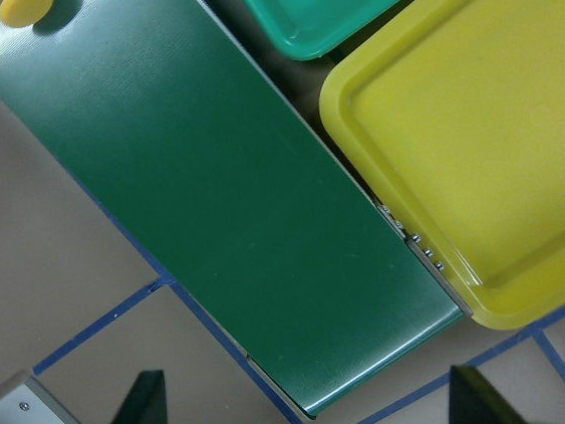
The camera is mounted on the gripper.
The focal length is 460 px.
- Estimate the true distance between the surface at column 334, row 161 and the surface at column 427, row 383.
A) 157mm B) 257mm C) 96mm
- B)
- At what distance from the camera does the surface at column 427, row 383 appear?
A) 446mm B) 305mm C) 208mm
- A)
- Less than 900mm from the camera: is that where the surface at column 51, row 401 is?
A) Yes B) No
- A)
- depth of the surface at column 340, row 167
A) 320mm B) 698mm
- A)
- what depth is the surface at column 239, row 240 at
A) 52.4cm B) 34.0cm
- B)
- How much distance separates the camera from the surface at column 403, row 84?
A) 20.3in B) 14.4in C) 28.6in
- B)
